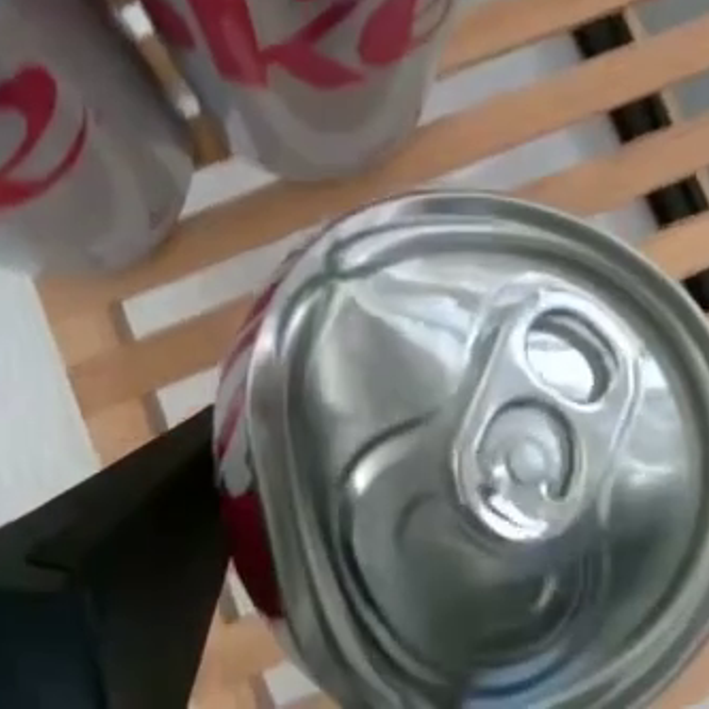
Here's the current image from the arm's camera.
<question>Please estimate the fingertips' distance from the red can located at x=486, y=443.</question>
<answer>Looks like 38 mm.</answer>
